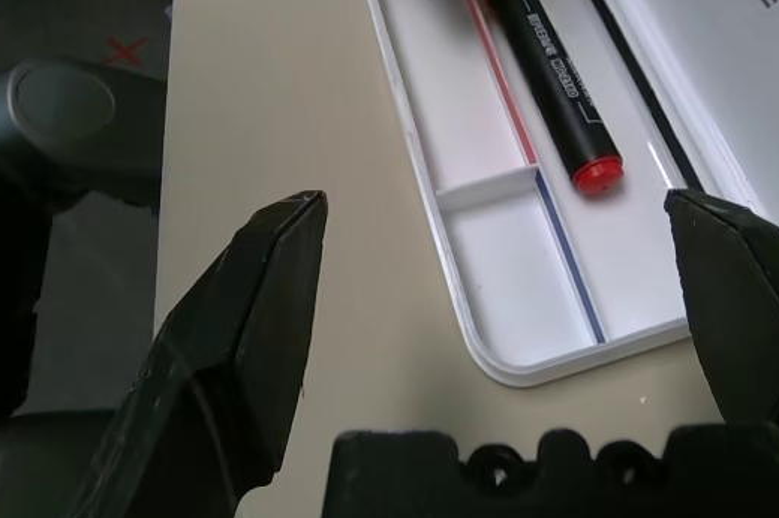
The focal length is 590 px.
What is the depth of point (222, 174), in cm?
21.2
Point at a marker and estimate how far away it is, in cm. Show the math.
Pixel: (590, 159)
Opposite edges: (522, 71), (563, 51)
Size in pixels = √((563 - 522)² + (71 - 51)²) = 46 px
True size ≈ 1.6 cm
Distance = focal length × true size / size in pixels = 590 × 1.6 / 46 = 20.5 cm
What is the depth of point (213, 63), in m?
0.236
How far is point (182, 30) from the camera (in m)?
0.244
